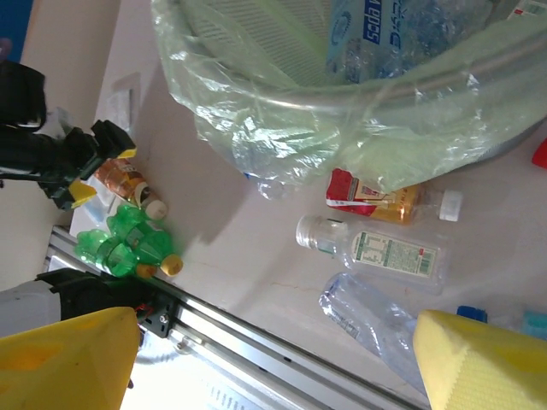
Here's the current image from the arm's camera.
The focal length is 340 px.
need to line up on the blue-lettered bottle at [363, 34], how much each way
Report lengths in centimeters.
7.2 centimeters to the right, 7.4 centimeters up
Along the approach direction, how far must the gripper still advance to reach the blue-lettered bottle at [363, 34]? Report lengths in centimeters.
24.0 centimeters
